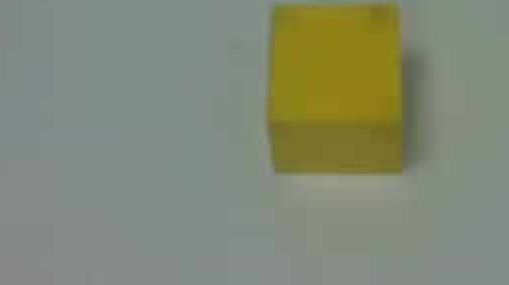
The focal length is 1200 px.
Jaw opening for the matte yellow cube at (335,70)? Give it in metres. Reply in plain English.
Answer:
Looks like 0.038 m.
